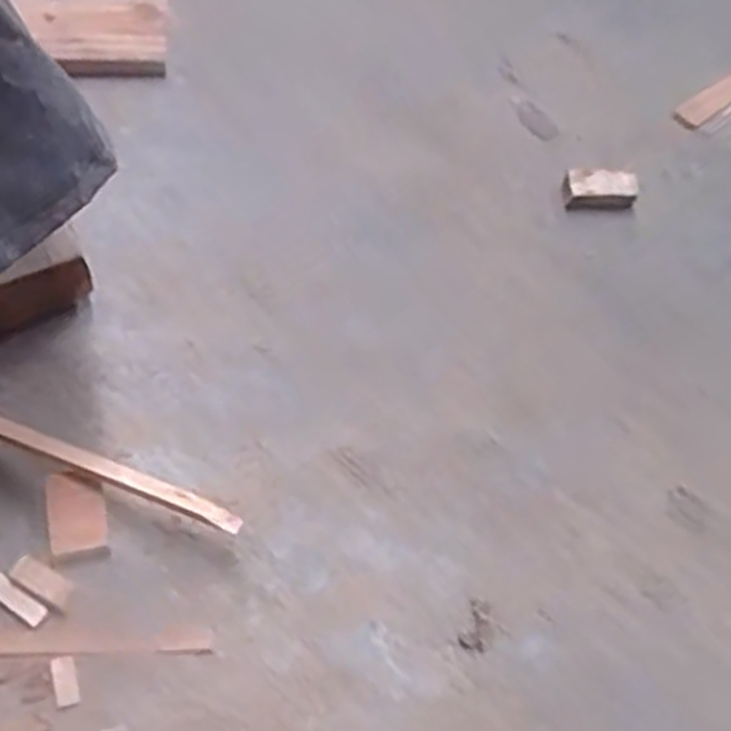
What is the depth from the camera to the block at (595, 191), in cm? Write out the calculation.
Opposite edges: (561, 189), (639, 189)
Real span parallel to the image plane ≈ 7.1 cm
Apparent span = 639 − 561 = 78 px
Focal length ≈ 940 px
Depth = focal length × real span ÷ apparent span = 940 × 7.1 ÷ 78 = 85.6 cm
